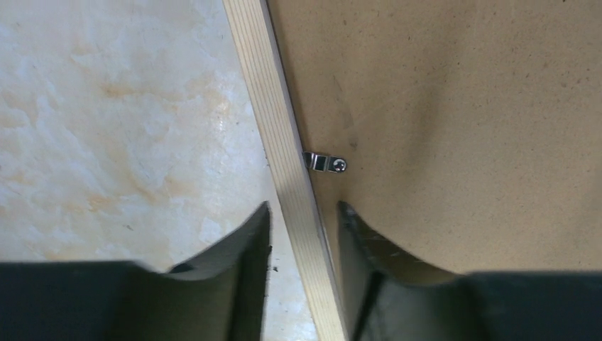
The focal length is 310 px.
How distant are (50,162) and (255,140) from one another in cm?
13.0

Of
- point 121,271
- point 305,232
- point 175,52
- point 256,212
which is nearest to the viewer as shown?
point 121,271

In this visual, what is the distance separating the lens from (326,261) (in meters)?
0.175

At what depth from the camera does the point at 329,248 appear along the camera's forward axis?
0.172 metres

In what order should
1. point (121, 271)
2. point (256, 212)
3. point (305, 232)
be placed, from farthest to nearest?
point (305, 232) > point (256, 212) > point (121, 271)

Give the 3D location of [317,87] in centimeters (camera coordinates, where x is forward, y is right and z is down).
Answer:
(14.4, 0.5, -3.9)

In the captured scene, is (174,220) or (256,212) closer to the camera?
(256,212)

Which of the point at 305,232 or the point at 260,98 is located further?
the point at 305,232

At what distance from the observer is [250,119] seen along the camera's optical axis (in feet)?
0.508

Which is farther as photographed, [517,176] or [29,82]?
[29,82]

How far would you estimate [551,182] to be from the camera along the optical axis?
0.138 meters

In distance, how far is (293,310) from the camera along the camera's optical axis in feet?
0.630

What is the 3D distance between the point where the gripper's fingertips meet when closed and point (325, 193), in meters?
0.017

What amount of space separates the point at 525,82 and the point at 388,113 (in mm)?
57

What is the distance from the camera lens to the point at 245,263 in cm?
7.9

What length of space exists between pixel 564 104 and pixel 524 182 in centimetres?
3.7

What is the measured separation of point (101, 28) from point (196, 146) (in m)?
0.073

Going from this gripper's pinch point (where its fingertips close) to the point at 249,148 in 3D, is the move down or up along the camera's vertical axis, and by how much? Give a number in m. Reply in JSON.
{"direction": "up", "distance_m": 0.031}

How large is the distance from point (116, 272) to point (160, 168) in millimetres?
151

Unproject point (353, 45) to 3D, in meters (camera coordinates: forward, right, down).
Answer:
(0.136, 0.021, -0.055)

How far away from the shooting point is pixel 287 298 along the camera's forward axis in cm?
18.9

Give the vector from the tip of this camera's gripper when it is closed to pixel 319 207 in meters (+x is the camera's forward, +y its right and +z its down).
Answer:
(0.015, 0.007, 0.000)

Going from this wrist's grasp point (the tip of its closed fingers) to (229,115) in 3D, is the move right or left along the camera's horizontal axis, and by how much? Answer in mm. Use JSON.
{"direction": "left", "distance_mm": 39}

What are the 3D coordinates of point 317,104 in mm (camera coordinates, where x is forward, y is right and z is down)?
(147, 6, -32)

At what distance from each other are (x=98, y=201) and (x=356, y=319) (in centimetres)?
17.2

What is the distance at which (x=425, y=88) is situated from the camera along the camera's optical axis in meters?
0.136

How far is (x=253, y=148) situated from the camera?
0.524ft
